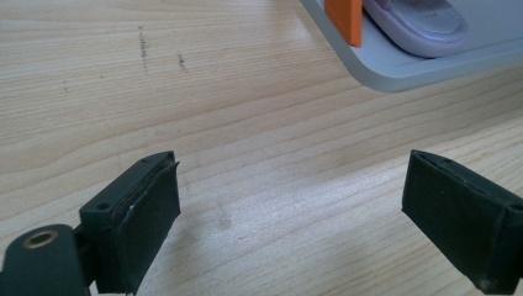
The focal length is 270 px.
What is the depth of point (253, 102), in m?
0.150
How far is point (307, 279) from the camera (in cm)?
10.8
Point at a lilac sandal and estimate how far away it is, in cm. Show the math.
Pixel: (423, 25)
Edges: (381, 28), (466, 28)
Size in the image = 466 − 381 = 85 px
Physical size ≈ 5.1 cm
Distance from the camera = focal length × physical size ÷ size in the image = 270 × 5.1 ÷ 85 = 16.2 cm
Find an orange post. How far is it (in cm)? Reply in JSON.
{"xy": [347, 19], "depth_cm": 16.0}
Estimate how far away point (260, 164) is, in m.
0.132
